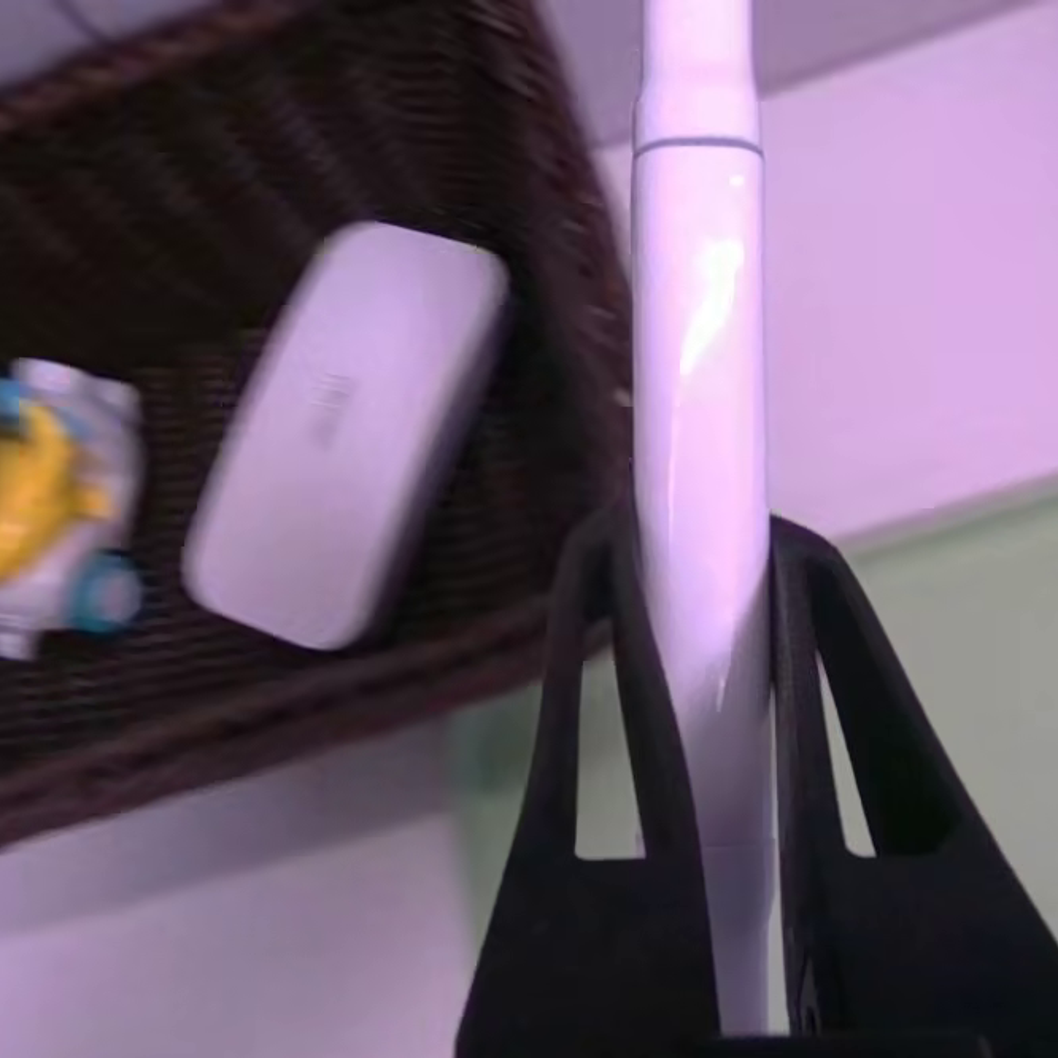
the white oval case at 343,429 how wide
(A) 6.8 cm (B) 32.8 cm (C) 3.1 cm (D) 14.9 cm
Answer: A
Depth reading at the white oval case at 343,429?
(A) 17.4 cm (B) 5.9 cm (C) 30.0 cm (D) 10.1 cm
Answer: C
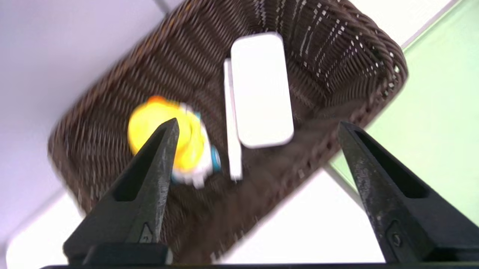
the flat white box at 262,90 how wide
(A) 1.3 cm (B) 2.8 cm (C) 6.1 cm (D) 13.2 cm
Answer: C
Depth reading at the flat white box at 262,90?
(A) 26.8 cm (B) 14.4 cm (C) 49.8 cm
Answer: A
